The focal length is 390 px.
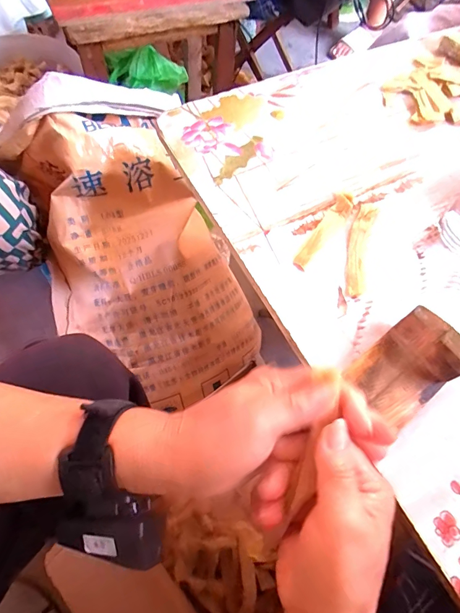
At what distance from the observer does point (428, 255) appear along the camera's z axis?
0.41 metres

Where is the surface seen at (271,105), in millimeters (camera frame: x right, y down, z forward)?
(53, -259, 505)

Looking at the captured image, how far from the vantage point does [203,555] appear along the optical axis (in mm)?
571

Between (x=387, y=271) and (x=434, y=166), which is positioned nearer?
(x=387, y=271)

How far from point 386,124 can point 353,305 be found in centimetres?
27.6

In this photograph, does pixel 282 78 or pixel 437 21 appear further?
pixel 437 21

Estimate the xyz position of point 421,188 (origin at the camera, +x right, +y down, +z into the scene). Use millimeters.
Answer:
(221, -136, 457)

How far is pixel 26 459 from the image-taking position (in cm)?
24.5

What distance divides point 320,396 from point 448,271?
0.863 ft

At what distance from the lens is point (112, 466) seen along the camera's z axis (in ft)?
0.78

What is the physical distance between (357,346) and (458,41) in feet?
1.71

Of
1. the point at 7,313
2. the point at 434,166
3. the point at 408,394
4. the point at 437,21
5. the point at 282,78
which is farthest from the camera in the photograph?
the point at 7,313

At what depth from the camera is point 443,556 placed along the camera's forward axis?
0.29 meters

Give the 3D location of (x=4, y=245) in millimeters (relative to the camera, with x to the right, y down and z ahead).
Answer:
(-311, -84, 533)

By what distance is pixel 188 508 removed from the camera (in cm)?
58.5

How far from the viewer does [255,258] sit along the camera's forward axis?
0.40m

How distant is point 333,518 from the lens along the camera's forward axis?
21.0cm

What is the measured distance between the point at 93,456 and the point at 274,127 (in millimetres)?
425

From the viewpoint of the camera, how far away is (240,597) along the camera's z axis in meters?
0.57

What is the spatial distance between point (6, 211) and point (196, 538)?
529 mm

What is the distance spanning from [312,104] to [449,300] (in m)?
0.30

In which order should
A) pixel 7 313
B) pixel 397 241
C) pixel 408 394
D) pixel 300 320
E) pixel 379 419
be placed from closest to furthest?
pixel 379 419 → pixel 408 394 → pixel 300 320 → pixel 397 241 → pixel 7 313

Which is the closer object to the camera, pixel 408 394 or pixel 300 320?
pixel 408 394
